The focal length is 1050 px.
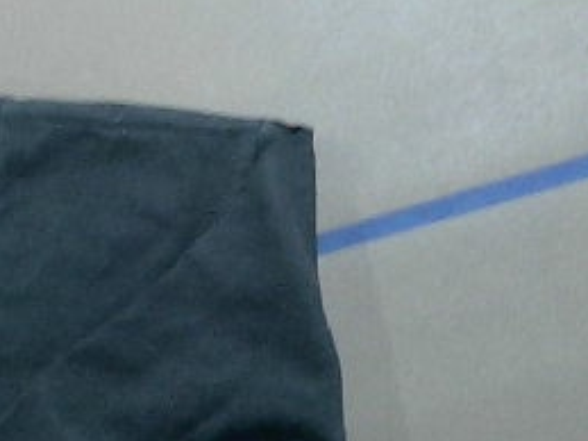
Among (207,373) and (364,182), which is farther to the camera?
(364,182)

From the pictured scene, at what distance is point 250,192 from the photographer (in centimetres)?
45.3

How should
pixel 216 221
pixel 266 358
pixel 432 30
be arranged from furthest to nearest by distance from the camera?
pixel 432 30 → pixel 216 221 → pixel 266 358

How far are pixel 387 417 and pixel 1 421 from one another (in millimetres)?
161

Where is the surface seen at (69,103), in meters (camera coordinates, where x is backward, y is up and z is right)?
(-0.492, 0.055, -0.106)

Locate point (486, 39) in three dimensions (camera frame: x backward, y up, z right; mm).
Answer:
(-476, 78, 83)

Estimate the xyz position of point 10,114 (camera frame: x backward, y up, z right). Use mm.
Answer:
(-492, 50, -134)

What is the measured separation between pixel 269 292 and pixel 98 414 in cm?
8.7

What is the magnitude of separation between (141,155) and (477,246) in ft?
0.50

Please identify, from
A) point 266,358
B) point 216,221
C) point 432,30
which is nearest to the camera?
point 266,358

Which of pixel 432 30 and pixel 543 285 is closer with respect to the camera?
pixel 543 285

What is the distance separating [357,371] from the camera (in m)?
0.42

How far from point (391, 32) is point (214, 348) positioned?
166mm

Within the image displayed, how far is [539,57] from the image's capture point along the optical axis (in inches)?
18.44

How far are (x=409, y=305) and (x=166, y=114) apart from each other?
0.472ft

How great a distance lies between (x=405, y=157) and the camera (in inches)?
18.06

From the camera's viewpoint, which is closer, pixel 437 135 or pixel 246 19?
pixel 437 135

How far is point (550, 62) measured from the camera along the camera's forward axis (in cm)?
46.7

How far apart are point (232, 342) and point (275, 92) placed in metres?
0.12

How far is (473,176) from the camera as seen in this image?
450 millimetres

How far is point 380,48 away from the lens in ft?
1.59

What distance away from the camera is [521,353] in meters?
0.42

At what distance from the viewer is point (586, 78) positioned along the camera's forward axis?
461 millimetres
